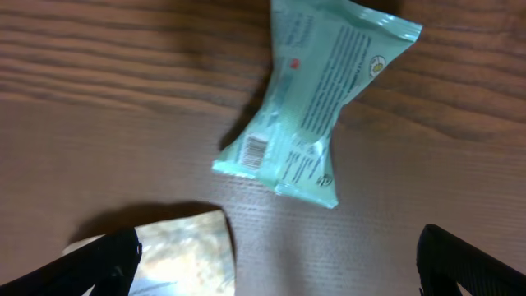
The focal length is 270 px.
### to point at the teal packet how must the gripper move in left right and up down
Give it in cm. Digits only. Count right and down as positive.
4, -6

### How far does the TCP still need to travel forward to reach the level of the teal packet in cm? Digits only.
8

